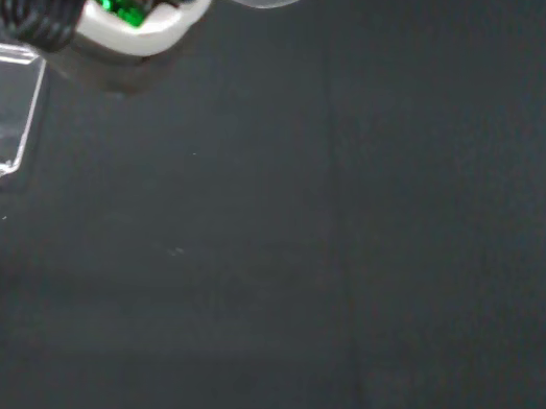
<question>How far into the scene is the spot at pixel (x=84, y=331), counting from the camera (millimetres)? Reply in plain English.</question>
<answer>Seen from the camera, the spot at pixel (x=84, y=331) lies at a depth of 329 mm.</answer>
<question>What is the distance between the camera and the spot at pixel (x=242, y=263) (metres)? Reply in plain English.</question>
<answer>In this image, the depth of the spot at pixel (x=242, y=263) is roughly 0.364 m.</answer>
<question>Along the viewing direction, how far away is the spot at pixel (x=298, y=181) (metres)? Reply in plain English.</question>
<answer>Measured from the camera, the spot at pixel (x=298, y=181) is 0.405 m away.</answer>
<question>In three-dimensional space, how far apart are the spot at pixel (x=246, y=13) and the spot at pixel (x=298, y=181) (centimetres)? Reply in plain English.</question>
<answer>The actual distance between the spot at pixel (x=246, y=13) and the spot at pixel (x=298, y=181) is close to 15.5 cm.</answer>
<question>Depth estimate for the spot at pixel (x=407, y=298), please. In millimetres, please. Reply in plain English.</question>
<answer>The spot at pixel (x=407, y=298) is at a depth of 373 mm.</answer>
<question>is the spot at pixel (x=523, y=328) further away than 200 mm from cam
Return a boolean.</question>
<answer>true</answer>
